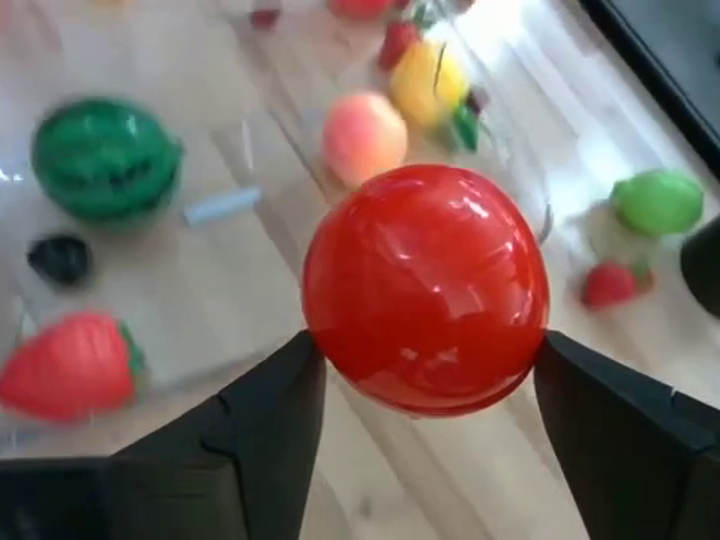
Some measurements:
1. Is the claim 'the red strawberry toy is nearer the camera than the glossy red ball-shaped toy fruit at (x=425, y=288)' false?
1) no
2) yes
2) yes
2. Suppose the glossy red ball-shaped toy fruit at (x=425, y=288) is dragged straight away from the red strawberry toy. Which way does it move in the camera's view, left or right?
1) right
2) left
1) right
3. If the camera photo were rotated 360 degrees, which side of the red strawberry toy would the glossy red ball-shaped toy fruit at (x=425, y=288) appear on: left or right?
1) right
2) left
1) right
4. If a photographer sorted just the red strawberry toy and the glossy red ball-shaped toy fruit at (x=425, y=288) into near and far layers, would the glossy red ball-shaped toy fruit at (x=425, y=288) go in the background or the foreground?
1) the foreground
2) the background
1) the foreground
